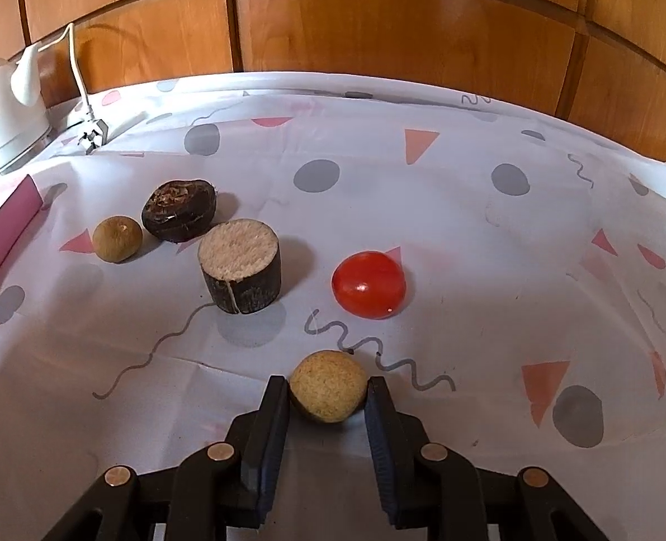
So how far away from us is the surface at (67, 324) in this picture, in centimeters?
13.1 centimeters.
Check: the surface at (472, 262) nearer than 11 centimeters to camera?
Nope.
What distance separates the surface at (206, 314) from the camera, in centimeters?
14.3 centimeters.
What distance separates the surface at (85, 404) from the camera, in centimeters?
10.5 centimeters.
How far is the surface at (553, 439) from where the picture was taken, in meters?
0.104 meters.
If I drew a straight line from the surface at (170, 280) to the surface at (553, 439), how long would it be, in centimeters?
18.7 centimeters.
